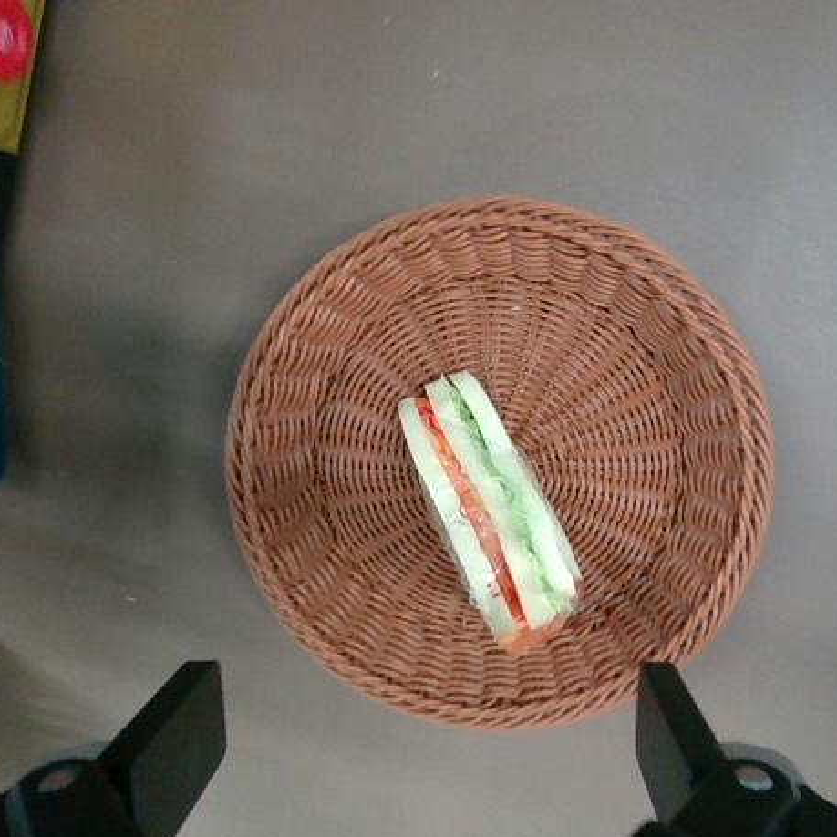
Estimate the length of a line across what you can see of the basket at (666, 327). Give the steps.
Physical span ≈ 28.8 cm
Edges: (274, 607), (724, 317)
Span in pixels = √((724 − 274)² + (607 − 317)²) = 535 px
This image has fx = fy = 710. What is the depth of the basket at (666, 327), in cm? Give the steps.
Distance = focal length × physical span ÷ span in pixels = 710 × 28.8 ÷ 535 = 38.2 cm
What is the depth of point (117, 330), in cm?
43.0
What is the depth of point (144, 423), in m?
0.44
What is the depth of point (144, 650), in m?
0.47
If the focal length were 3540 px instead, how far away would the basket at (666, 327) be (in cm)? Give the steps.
Distance = focal length × physical span ÷ span in pixels = 3540 × 28.8 ÷ 535 = 190.6 cm
